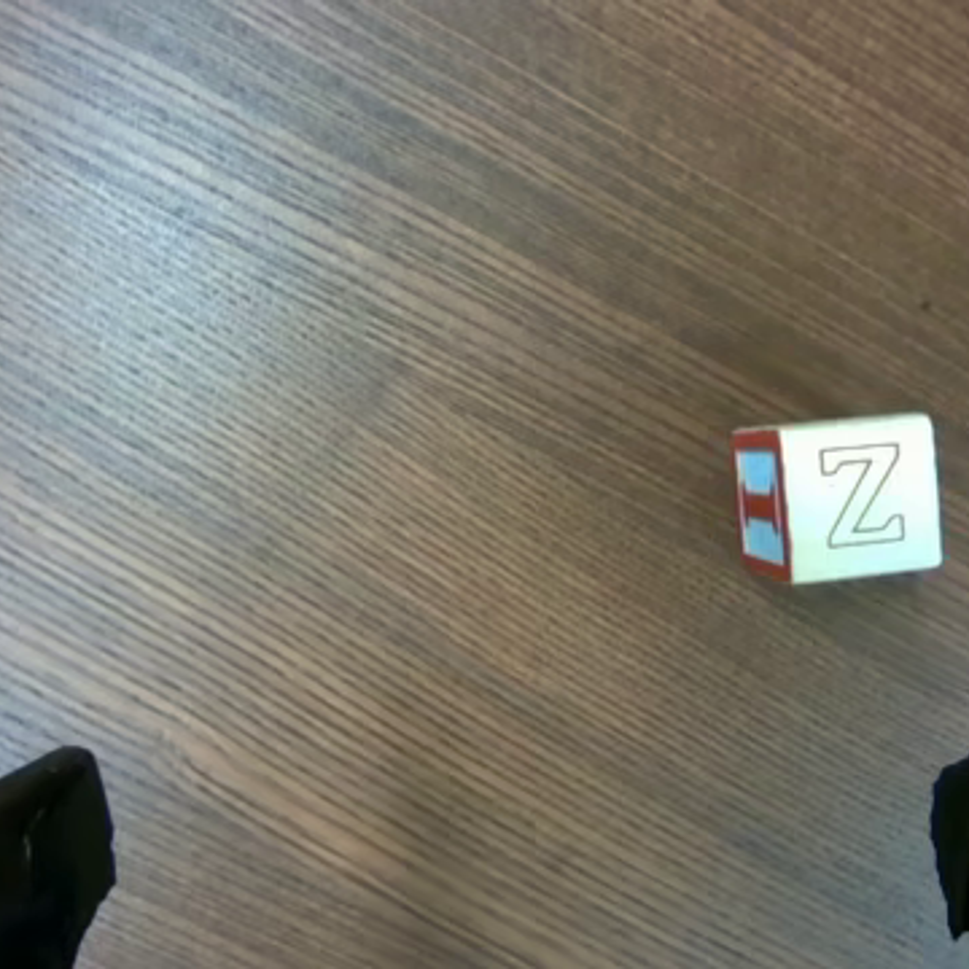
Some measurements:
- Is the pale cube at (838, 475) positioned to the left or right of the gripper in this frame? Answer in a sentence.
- Relative to the gripper, the pale cube at (838, 475) is on the right.
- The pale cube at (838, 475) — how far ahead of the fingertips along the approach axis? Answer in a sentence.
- The fingertips would draw even with the pale cube at (838, 475) after a forward move of 7.7 cm.
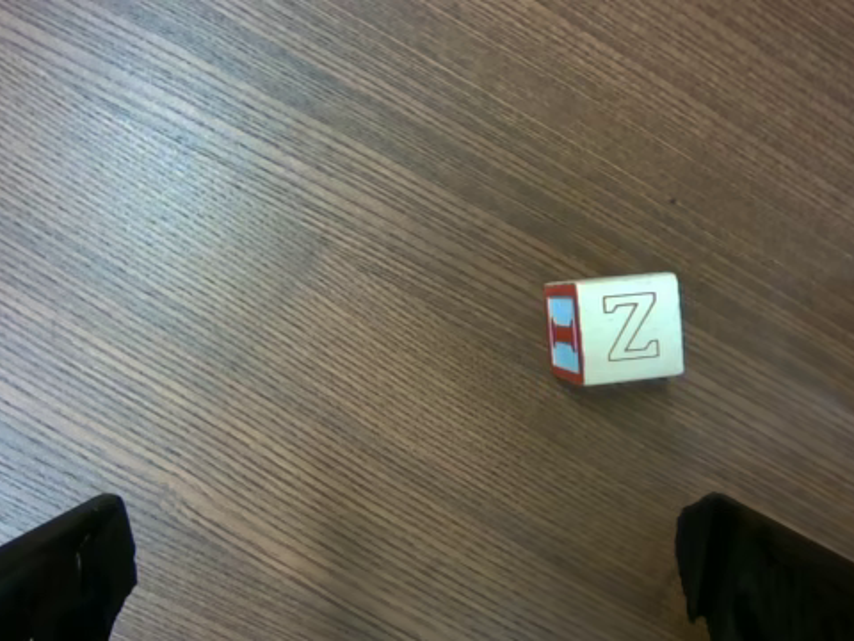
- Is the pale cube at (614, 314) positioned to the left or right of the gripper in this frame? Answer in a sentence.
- Relative to the gripper, the pale cube at (614, 314) is on the right.
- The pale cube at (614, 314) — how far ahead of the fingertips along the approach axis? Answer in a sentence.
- The fingertips would draw even with the pale cube at (614, 314) after a forward move of 7.7 cm.
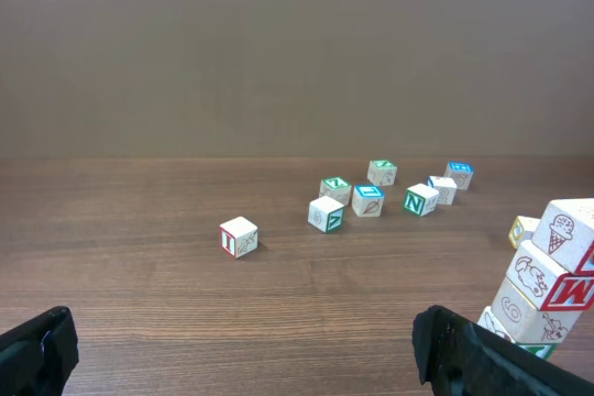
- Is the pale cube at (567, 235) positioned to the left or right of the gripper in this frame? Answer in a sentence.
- Relative to the gripper, the pale cube at (567, 235) is on the right.
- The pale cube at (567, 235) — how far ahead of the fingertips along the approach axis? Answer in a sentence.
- The fingertips would draw even with the pale cube at (567, 235) after a forward move of 9.9 cm.
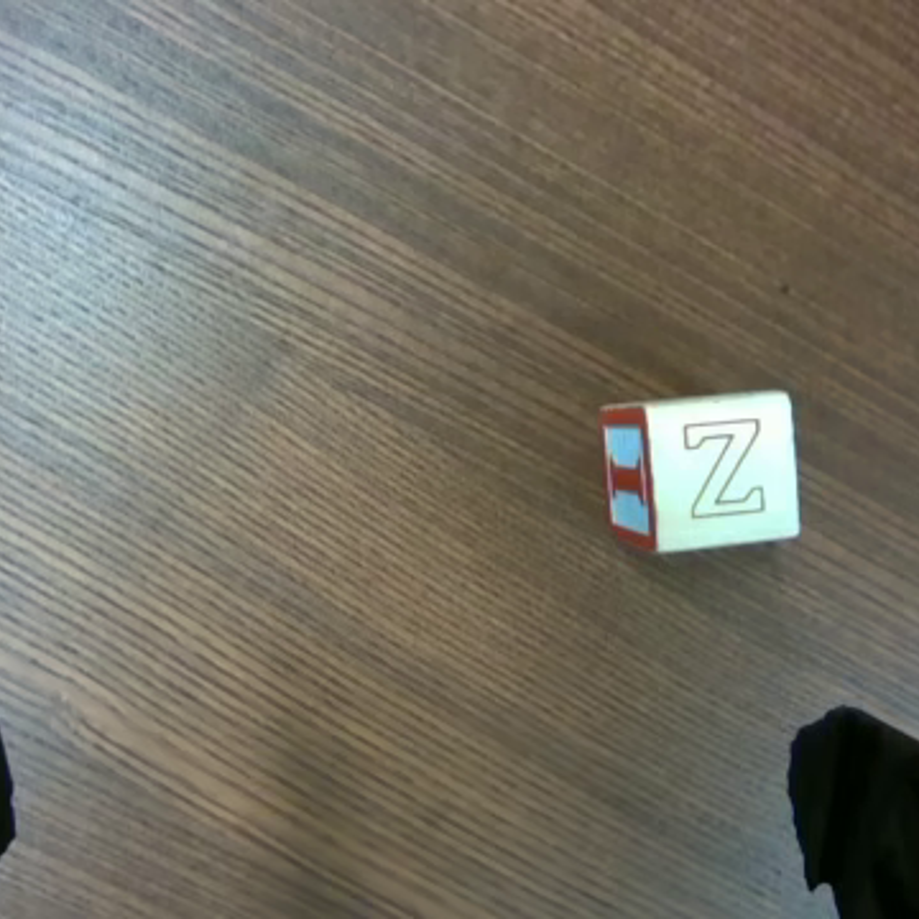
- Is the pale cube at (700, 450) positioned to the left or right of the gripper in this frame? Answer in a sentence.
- Relative to the gripper, the pale cube at (700, 450) is on the right.
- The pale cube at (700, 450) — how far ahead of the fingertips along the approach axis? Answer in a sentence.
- The fingertips would draw even with the pale cube at (700, 450) after a forward move of 7.7 cm.
